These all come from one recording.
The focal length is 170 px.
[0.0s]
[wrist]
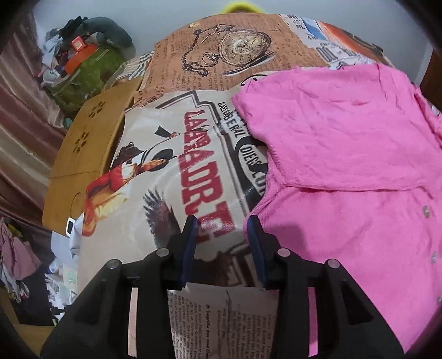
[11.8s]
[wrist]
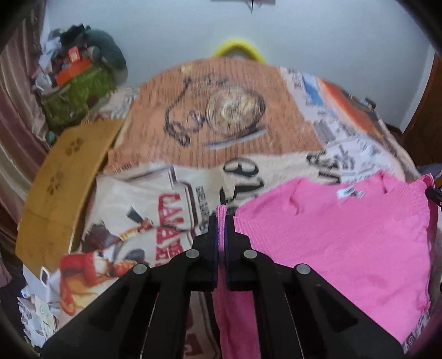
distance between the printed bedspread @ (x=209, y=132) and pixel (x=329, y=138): 23.7 centimeters
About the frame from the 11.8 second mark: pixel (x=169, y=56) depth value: 95.6 centimeters
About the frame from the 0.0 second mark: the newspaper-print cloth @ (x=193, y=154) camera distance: 17.5 centimeters
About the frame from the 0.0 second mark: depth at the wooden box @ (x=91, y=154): 32.9 centimeters
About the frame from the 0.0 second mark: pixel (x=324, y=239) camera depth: 10.0 centimeters
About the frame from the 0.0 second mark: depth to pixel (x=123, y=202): 15.9 centimeters
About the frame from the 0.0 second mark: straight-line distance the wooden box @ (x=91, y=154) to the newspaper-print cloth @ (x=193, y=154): 33.3 centimeters
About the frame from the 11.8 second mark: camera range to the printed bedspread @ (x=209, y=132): 34.0 centimeters
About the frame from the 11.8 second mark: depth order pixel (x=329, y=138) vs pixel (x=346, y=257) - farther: Pixel (x=329, y=138)
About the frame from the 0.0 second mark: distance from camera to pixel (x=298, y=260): 7.1 centimeters
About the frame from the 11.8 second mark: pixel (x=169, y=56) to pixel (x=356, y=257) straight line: 137.4 centimeters
